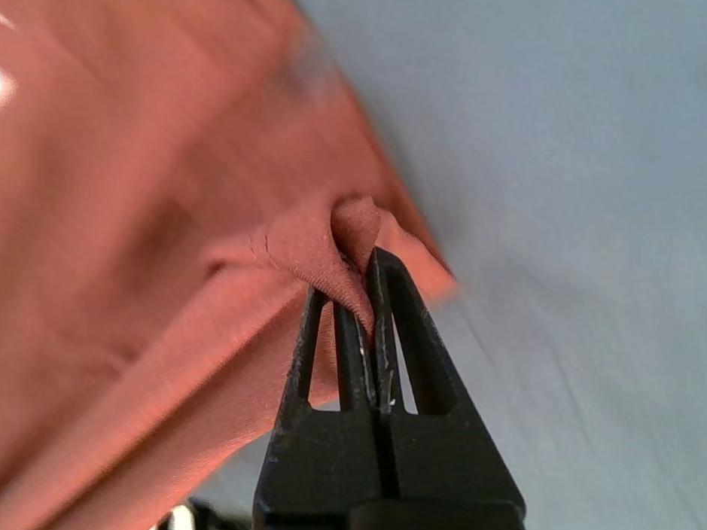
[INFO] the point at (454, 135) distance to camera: 257 mm
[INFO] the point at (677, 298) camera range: 250 mm
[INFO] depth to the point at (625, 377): 262 mm
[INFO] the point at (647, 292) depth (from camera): 252 mm
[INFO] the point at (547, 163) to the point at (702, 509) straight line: 197 mm
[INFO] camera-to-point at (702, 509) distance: 264 mm
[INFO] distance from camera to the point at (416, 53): 252 mm
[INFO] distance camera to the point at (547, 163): 251 mm
